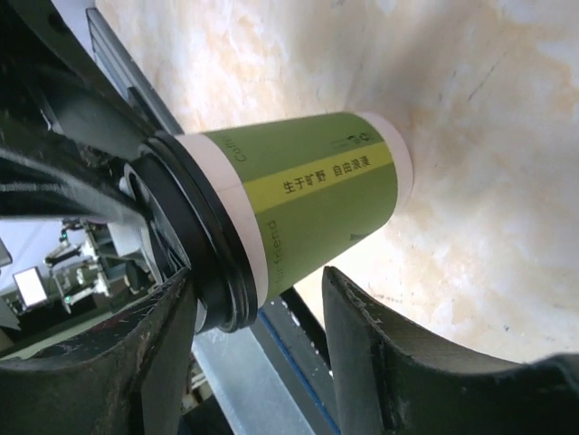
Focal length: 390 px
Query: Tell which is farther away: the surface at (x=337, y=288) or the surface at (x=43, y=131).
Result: surface at (x=43, y=131)
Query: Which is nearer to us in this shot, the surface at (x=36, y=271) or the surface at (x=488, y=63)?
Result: surface at (x=488, y=63)
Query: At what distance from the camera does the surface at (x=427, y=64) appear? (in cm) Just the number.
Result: 17.1
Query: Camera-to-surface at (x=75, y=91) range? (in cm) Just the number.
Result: 16.9
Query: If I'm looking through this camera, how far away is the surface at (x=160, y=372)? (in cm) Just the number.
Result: 9.5
